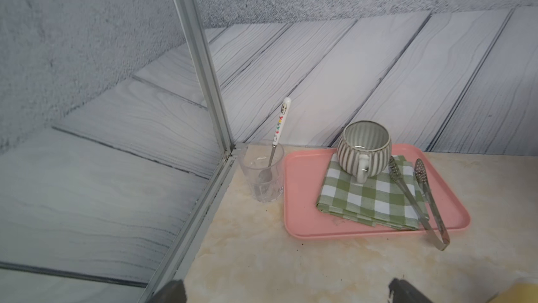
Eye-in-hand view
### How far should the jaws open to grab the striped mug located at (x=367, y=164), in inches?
I'd put it at 3.5 in.

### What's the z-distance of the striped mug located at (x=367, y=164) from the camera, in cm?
Estimated at 36.7 cm.

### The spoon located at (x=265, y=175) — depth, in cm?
Depth: 37.5 cm.

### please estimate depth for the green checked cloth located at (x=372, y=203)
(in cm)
It's roughly 37.6 cm from the lens.

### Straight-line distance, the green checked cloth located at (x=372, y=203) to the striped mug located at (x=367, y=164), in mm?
About 65 mm apart.

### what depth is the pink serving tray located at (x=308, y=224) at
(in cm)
Maybe 36.6 cm.

